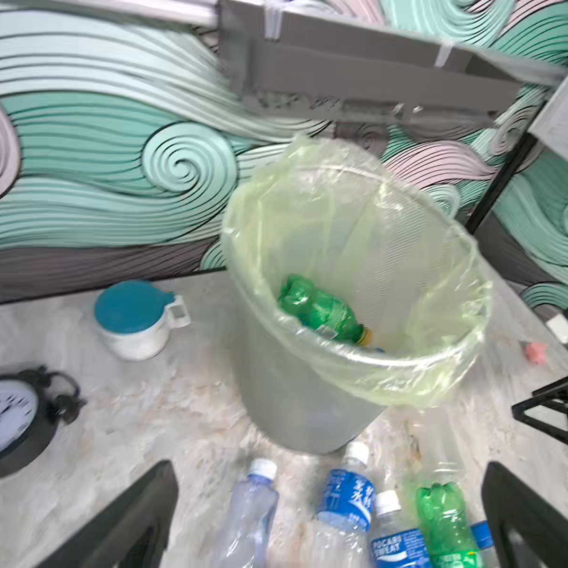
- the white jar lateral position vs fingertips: Left: 25.3 cm
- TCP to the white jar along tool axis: 31.6 cm
